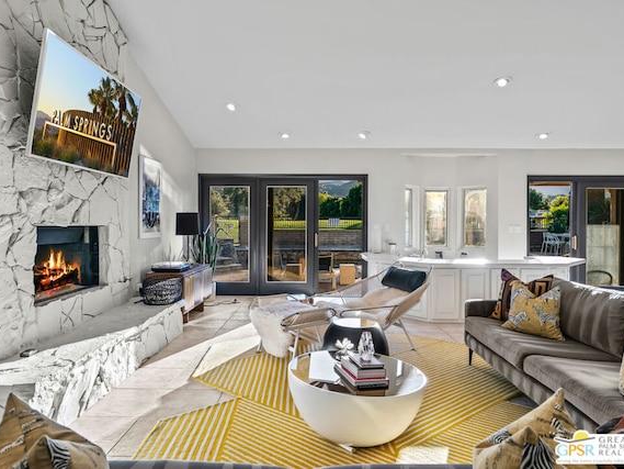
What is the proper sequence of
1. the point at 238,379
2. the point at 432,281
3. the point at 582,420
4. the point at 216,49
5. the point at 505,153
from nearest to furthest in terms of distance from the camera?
the point at 582,420, the point at 238,379, the point at 216,49, the point at 432,281, the point at 505,153

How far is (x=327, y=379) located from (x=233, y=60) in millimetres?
3467

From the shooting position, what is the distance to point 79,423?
2.47 meters

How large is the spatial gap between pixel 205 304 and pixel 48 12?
13.4 ft

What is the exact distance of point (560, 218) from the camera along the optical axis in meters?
6.47

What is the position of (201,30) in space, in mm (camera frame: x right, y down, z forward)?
(-1076, -1978, 3818)

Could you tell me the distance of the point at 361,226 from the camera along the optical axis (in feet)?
21.7

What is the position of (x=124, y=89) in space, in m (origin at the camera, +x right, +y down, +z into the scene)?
(-1.74, -1.34, 3.63)

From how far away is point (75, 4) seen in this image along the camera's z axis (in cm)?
330

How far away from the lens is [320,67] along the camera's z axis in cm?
430

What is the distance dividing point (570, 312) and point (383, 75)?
2.94 metres

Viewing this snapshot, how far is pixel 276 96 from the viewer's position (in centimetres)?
491

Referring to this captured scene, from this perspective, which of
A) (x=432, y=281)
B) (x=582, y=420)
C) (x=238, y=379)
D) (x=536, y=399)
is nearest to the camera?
(x=582, y=420)

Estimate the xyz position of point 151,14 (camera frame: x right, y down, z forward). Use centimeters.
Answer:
(-152, -208, 372)

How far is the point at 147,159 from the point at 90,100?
1.74 metres

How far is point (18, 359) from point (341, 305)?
268 centimetres

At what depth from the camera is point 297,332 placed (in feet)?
11.6

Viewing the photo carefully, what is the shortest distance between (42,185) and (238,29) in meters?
2.23

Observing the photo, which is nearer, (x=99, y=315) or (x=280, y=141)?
(x=99, y=315)

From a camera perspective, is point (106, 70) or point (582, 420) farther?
point (106, 70)

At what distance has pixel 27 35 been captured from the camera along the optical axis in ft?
9.10

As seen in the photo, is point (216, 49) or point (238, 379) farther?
point (216, 49)

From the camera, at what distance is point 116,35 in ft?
13.0
